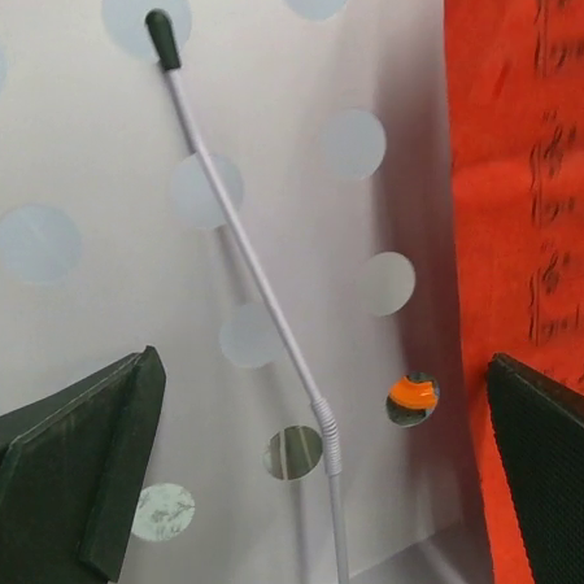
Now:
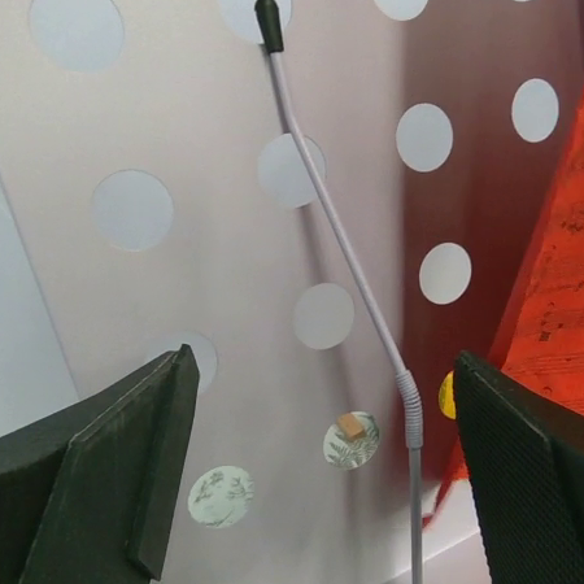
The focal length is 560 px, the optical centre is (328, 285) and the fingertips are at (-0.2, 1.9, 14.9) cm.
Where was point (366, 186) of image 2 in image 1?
[289, 202]
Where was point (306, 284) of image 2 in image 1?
[230, 305]
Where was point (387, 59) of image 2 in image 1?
[304, 66]
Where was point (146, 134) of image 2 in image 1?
[39, 165]
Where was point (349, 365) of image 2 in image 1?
[282, 383]
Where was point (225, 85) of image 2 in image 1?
[120, 108]
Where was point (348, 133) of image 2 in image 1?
[264, 149]
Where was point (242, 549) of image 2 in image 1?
[182, 560]
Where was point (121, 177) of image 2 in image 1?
[21, 212]
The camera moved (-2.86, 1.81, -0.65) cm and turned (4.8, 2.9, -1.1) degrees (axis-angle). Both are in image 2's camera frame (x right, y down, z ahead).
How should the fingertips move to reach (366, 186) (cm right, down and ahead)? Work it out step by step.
In image 1: (289, 202)
Lens distortion: small
Without the rotation = (289, 202) rotated by (-4.8, -2.9, 1.1) degrees = (262, 248)
Disparity in x = 262 - 366 = -104 px
Pixels from centre = 262 - 328 = -66 px
Depth = (focal length * move right - pixels from centre * move ahead) / disparity = (560 * (-2.86) - (-66) * (-0.65)) / (-104) = (-1601.6 - 42.9) / (-104) = -1644.5 / (-104) = 15.8 cm
Right of the camera = (x - centre x) * depth / focal length = (366 - 328) * 15.8 / 560 = 1.1 cm
Down from the camera = (y - centre y) * depth / focal length = (186 - 285) * 15.8 / 560 = -2.8 cm
From the fingertips = (right, down, depth) - fingertips = (1.1, -2.8, 15.8) - (-0.2, 1.9, 14.9) = (1.3, -4.7, 0.9) cm
Between the fingers? no
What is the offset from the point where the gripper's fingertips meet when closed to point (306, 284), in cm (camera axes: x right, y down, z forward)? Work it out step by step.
In image 1: (230, 305)
Lens distortion: small
Without the rotation = (230, 305) rotated by (-4.8, -2.9, 1.1) degrees = (199, 350)
Disparity in x = 199 - 306 = -107 px
Pixels from centre = 199 - 328 = -129 px
Depth = (focal length * move right - pixels from centre * move ahead) / disparity = (560 * (-2.86) - (-129) * (-0.65)) / (-107) = (-1601.6 - 83.85) / (-107) = -1685.45 / (-107) = 15.8 cm
Right of the camera = (x - centre x) * depth / focal length = (306 - 328) * 15.8 / 560 = -0.6 cm
Down from the camera = (y - centre y) * depth / focal length = (284 - 285) * 15.8 / 560 = 0.0 cm
From the fingertips = (right, down, depth) - fingertips = (-0.6, 0.0, 15.8) - (-0.2, 1.9, 14.9) = (-0.4, -1.9, 0.9) cm
Between the fingers? no
